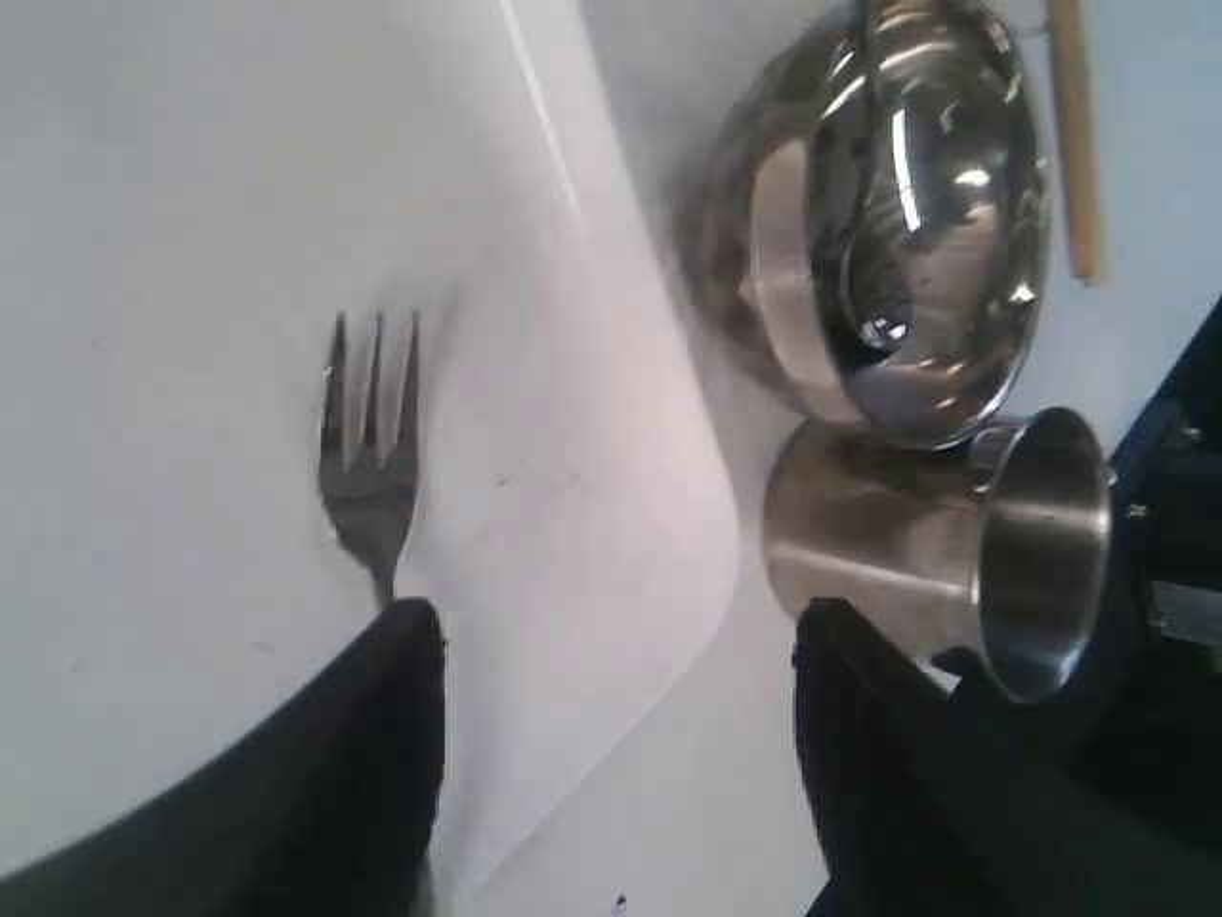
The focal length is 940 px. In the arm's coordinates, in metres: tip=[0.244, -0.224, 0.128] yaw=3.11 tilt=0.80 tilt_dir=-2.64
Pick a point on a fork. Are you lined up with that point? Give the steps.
Fork: pixel (373, 461)
Spot straight below the gripper: (302, 575)
Gap right in the picture ≈ 0.014 m
Gap up in the picture ≈ 0.023 m
Picture right, in the arm's axes = (cos(yaw), sin(yaw)) = (cos(3.11), sin(3.11)) = (-1.000, 0.032)
Picture up, in the arm's axes = (-sin(yaw), cos(yaw)) = (-0.032, -1.000)
Move = gap right · picture right + gap up · picture up = 0.014 · (-1.000, 0.032) + 0.023 · (-0.032, -1.000) = (-0.015, -0.023) m
Target = tip + move = (0.244, -0.224) + (-0.015, -0.023) = (0.229, -0.247) m
Length of the move = √((-0.015)² + (-0.023)²) = 0.027 m
Lined up (within 0.02 m)? 0.027 ≥ 0.02, so no
